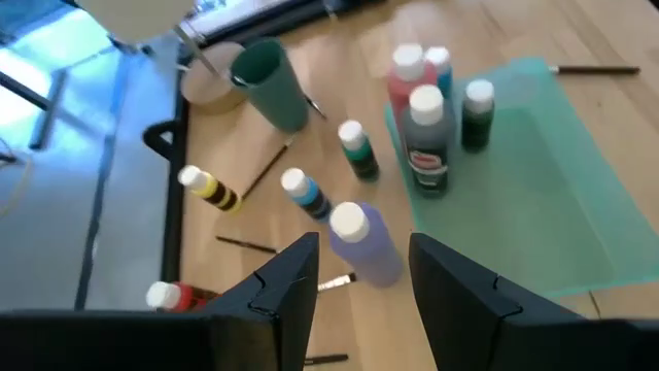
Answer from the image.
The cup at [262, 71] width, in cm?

Approx. 6.7 cm

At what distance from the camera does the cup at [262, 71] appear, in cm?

Approx. 46.8 cm

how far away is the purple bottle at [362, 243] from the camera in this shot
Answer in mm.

Approx. 261 mm

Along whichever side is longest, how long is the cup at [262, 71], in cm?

Approx. 13.3 cm

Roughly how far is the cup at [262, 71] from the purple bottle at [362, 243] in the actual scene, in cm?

Approx. 31.8 cm

